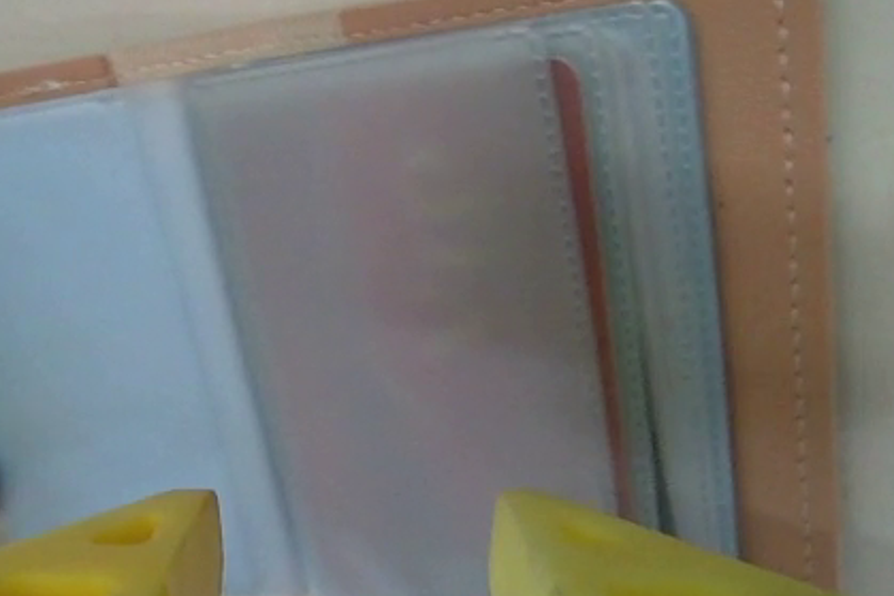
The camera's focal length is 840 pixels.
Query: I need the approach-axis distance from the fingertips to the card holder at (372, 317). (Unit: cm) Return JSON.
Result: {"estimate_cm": 3.8}
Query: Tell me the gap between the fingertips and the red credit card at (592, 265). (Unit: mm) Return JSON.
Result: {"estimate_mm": 45}
